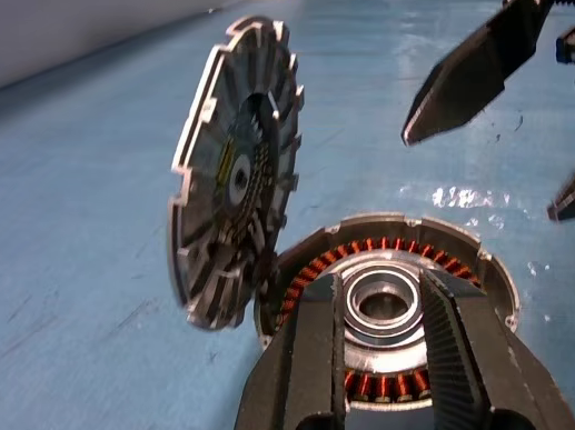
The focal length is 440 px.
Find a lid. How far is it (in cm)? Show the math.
Position in the image: (239, 142)
Edge pixels: (192, 321), (277, 23)
Span in pixels = √((277 - 192)² + (321 - 23)²) = 310 px
Physical span ≈ 8.5 cm
Distance = focal length · physical span / span in pixels = 440 · 8.5 / 310 = 12.1 cm
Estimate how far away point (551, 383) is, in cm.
6.7
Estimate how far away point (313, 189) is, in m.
0.280
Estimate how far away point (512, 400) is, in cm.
6.3
